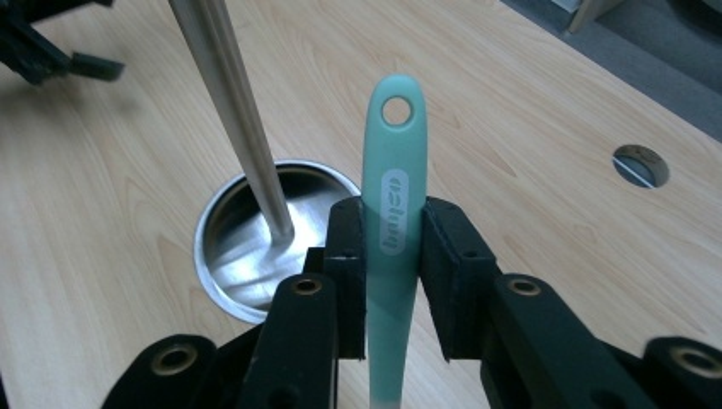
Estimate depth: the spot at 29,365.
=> Around 0.256 meters.
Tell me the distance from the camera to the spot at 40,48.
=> 0.302 meters or so.
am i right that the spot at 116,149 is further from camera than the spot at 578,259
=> yes
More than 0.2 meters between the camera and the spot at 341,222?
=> no
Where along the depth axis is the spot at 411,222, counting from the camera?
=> Roughly 0.101 meters from the viewpoint.
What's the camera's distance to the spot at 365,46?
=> About 0.412 meters.
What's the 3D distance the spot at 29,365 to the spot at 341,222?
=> roughly 0.298 meters
